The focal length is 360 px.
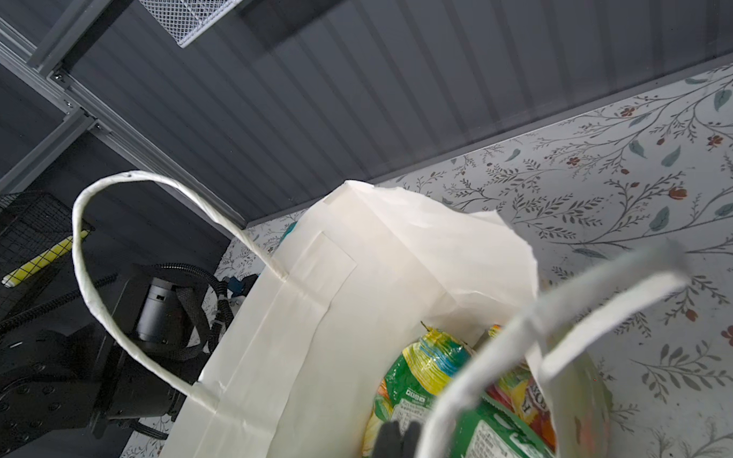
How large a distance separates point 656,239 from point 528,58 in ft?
0.972

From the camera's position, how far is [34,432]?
0.291m

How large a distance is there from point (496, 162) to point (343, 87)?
0.282 m

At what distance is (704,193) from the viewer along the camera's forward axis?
33.6cm

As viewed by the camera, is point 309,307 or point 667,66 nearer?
point 309,307

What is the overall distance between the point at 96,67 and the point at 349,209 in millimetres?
737

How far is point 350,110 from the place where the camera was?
2.134 ft

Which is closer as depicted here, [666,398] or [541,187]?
[666,398]

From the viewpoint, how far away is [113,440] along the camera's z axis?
2.389ft

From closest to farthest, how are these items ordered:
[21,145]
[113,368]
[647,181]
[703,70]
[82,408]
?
[82,408], [113,368], [647,181], [703,70], [21,145]

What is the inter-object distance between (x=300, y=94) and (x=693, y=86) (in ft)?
1.891

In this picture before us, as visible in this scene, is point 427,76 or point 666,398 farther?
point 427,76

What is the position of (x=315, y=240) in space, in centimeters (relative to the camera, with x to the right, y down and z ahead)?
(-3.3, 0.7, 24.7)

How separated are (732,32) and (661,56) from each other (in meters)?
0.074

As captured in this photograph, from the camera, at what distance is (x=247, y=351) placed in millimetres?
224

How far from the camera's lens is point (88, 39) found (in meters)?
0.684

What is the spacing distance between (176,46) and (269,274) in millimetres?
576

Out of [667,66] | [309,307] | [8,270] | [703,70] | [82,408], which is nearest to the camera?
[309,307]

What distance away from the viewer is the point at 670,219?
342 mm

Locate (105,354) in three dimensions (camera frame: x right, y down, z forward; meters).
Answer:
(-0.212, 0.097, 0.318)

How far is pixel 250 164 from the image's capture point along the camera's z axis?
827mm

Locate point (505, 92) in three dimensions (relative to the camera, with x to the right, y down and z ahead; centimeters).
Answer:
(21.8, -20.1, 54.9)

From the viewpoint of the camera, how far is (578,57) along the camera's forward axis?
0.482 metres
